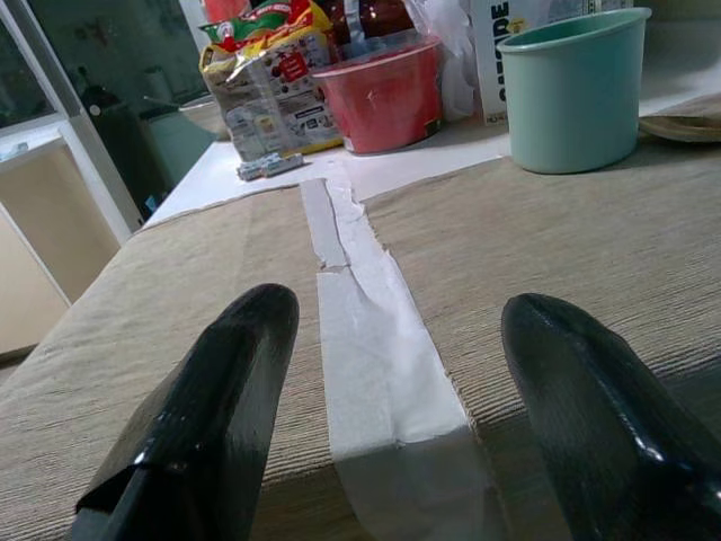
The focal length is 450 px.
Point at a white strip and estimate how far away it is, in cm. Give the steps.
Pixel: (372, 339)
Opposite edges: (324, 393), (435, 348)
Apparent size = √((435 - 324)² + (393 - 348)²) = 120 px
Actual size ≈ 4.5 cm
Distance from the camera = focal length · actual size / apparent size = 450 · 4.5 / 120 = 16.9 cm
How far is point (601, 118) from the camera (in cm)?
25.7
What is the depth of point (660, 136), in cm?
28.9
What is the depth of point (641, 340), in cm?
14.6
